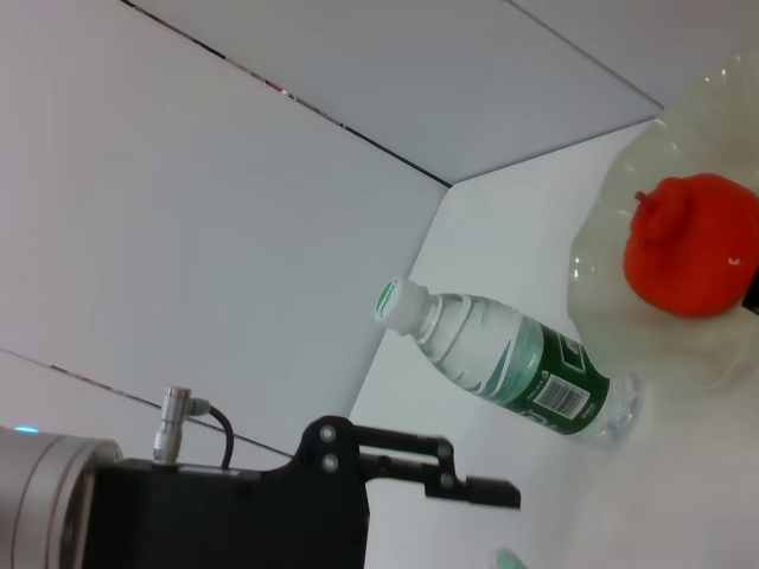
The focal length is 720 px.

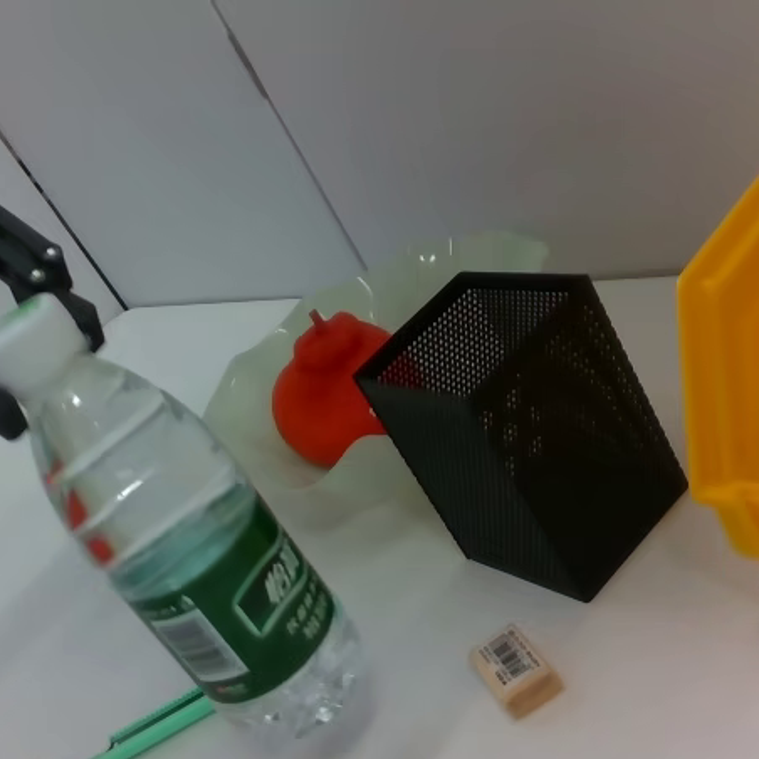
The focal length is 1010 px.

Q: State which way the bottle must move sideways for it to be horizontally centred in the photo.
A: right
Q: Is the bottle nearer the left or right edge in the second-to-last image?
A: right
